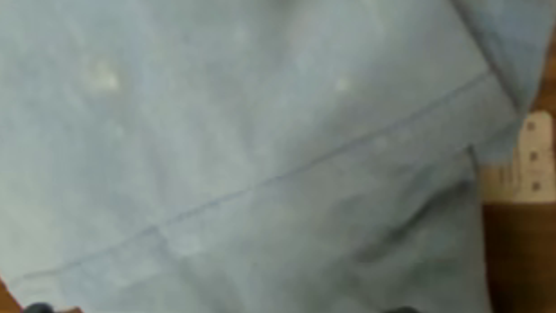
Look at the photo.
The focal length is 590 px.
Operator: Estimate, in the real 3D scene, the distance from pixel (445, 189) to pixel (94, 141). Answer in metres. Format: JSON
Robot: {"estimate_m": 0.119}
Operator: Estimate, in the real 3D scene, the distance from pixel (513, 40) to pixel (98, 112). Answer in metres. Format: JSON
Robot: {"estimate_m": 0.135}
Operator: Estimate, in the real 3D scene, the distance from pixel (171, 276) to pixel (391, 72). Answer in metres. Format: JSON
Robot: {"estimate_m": 0.106}
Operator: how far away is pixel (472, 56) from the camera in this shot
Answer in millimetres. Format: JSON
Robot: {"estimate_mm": 168}
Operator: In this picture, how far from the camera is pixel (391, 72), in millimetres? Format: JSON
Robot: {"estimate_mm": 170}
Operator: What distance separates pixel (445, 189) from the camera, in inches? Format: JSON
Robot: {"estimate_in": 7.1}
